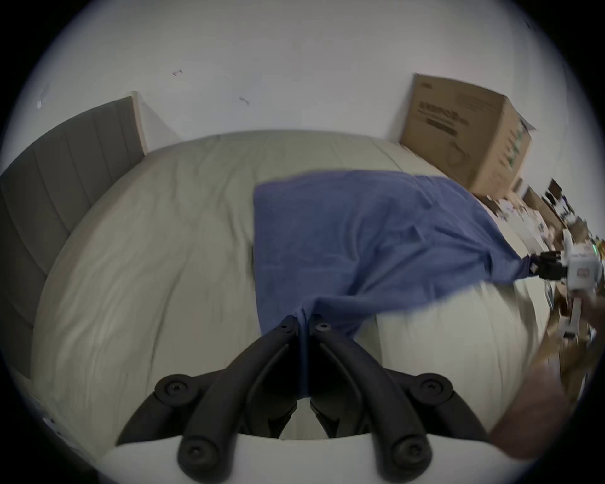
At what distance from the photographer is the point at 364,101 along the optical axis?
73.6cm

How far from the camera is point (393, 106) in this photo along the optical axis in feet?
2.479

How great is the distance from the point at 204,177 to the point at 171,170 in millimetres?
182

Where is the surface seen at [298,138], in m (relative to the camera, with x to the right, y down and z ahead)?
(-0.016, -0.425, 0.651)

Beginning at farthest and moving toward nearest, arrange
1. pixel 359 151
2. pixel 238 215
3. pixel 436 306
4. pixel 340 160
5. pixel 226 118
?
pixel 226 118, pixel 359 151, pixel 340 160, pixel 238 215, pixel 436 306

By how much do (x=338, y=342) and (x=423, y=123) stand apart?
1.138 m

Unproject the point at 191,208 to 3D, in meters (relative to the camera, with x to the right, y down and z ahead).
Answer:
(-0.205, -0.064, 0.287)

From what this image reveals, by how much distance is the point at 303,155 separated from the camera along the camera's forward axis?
19.35 inches

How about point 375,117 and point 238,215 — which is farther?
point 375,117

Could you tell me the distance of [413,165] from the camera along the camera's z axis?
0.584 meters

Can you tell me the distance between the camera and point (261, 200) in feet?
0.976

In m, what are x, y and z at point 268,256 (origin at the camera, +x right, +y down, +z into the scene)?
(-0.043, 0.017, 0.219)

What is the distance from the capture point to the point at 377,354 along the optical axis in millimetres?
147

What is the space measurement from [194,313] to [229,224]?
14.4 cm

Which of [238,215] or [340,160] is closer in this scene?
[238,215]

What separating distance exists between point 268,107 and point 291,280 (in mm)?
882

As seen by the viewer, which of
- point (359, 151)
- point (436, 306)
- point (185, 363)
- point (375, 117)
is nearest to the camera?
point (185, 363)

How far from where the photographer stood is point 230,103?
25.43 inches

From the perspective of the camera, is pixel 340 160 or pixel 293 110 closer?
pixel 340 160

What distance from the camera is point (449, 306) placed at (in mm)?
179

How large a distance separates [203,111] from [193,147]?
0.882 feet

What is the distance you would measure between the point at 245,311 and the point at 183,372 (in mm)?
94

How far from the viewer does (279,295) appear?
0.178 m
